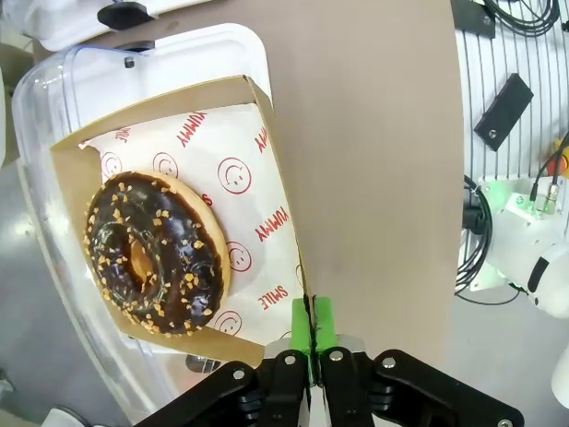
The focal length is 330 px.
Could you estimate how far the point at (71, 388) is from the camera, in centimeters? 188.5 cm
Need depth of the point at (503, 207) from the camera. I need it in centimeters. 53.8 cm
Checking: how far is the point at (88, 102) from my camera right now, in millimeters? 382 mm
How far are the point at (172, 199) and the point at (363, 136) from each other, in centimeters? 31.3 cm
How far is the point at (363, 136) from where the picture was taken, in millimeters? 400 mm
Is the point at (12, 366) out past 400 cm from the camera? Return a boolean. False
